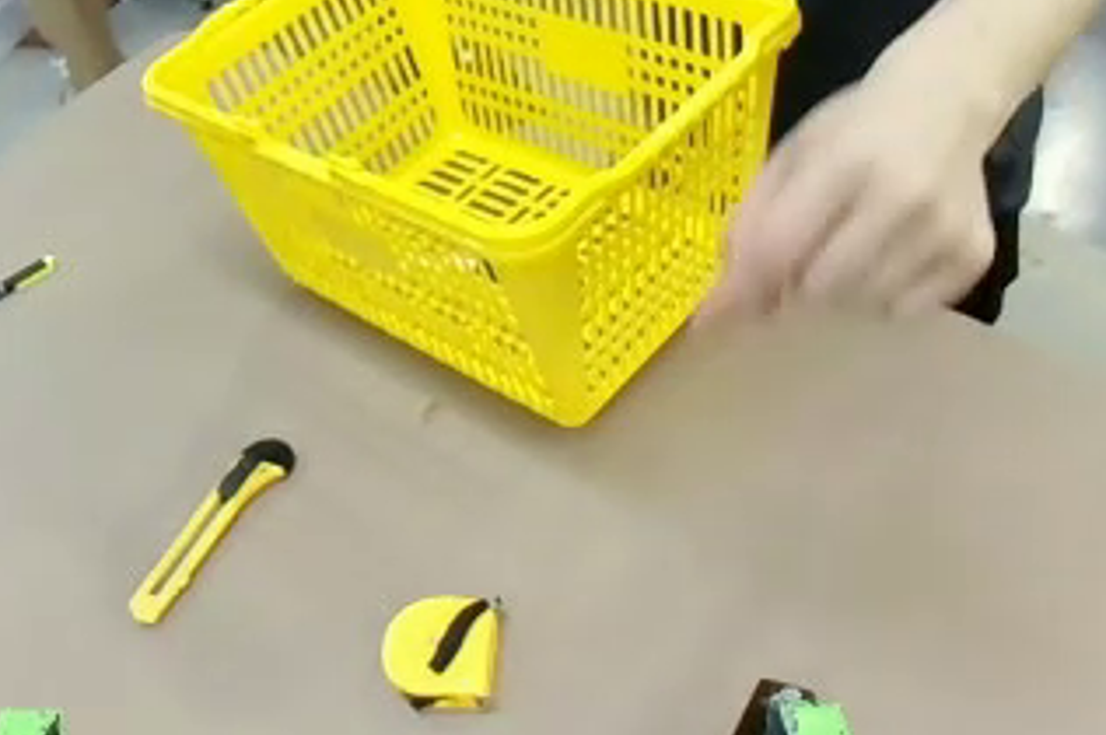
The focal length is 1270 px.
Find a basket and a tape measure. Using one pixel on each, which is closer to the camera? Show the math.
Basket: at (488, 131), depth ≈ 95.5 cm
Tape measure: at (442, 645), depth ≈ 64.2 cm
Depths: 64.2 < 95.5
Closer: tape measure
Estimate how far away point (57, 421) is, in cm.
87.7
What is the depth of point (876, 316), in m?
0.745
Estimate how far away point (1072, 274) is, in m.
1.873
